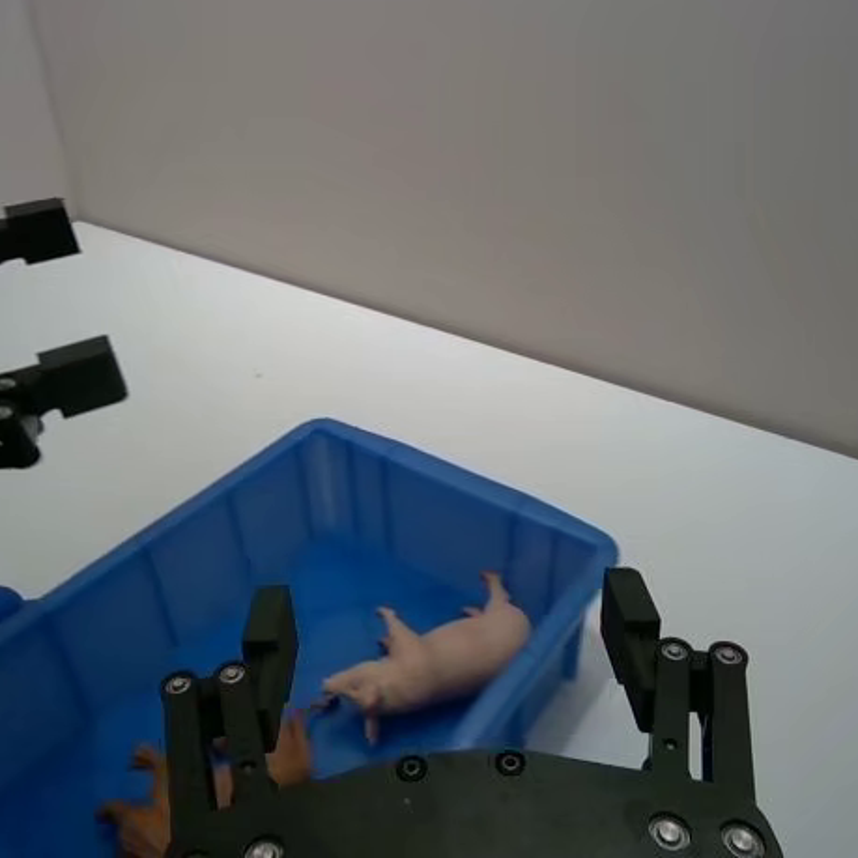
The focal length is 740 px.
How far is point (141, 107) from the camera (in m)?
0.728
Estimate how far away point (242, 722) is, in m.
0.139
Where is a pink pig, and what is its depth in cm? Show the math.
Location: (436, 666)
Edges: (339, 694), (513, 605)
Apparent size = √((513 - 339)² + (694 - 605)²) = 195 px
Physical size ≈ 8.6 cm
Depth = focal length · physical size / apparent size = 740 · 8.6 / 195 = 32.6 cm
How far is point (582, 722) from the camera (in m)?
0.321
